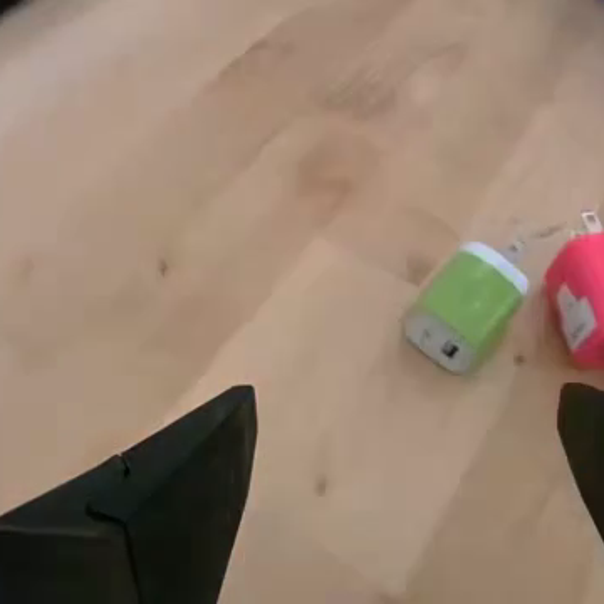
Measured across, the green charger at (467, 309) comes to 3 centimeters.
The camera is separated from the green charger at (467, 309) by 18 centimeters.
